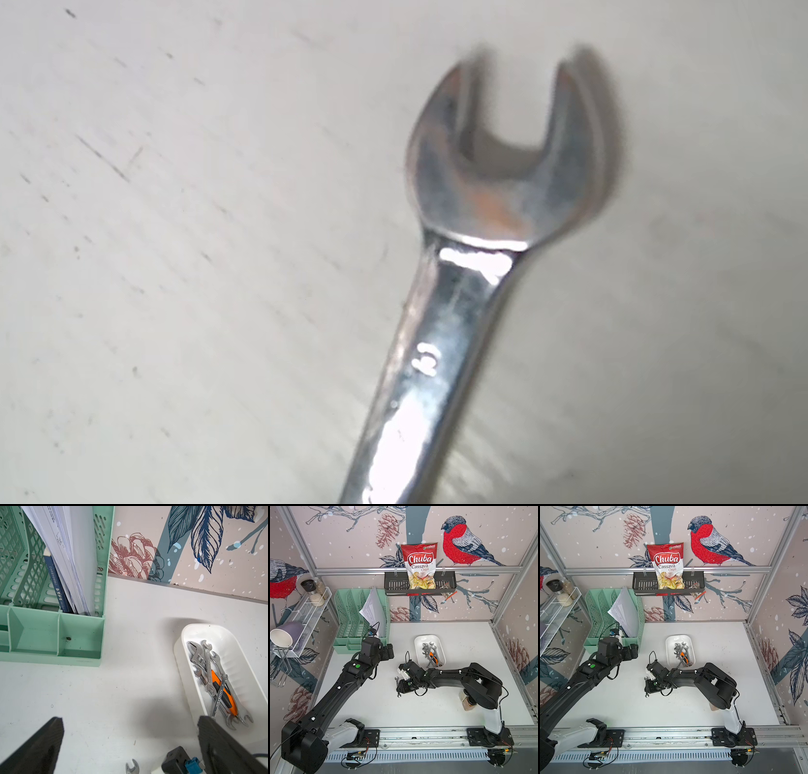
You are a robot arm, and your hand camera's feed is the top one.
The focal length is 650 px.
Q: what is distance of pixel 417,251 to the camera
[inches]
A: 3.4 inches
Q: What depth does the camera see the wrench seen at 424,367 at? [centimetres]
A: 8.4 centimetres
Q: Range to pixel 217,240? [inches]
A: 4.0 inches
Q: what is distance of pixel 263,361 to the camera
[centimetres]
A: 9.8 centimetres
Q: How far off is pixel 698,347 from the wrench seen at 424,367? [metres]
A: 0.030 metres
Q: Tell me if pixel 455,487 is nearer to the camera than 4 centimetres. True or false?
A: False
